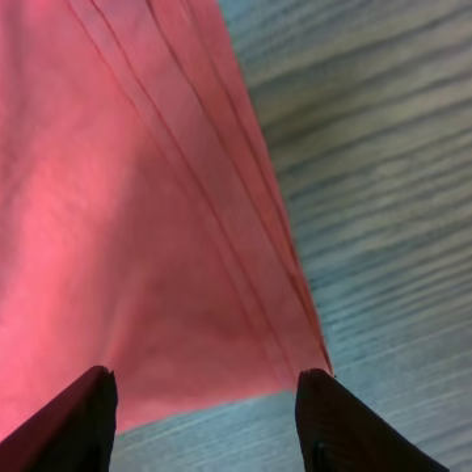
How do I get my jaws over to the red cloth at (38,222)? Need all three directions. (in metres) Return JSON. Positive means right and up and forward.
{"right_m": -0.059, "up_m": 0.013, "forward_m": 0.066}
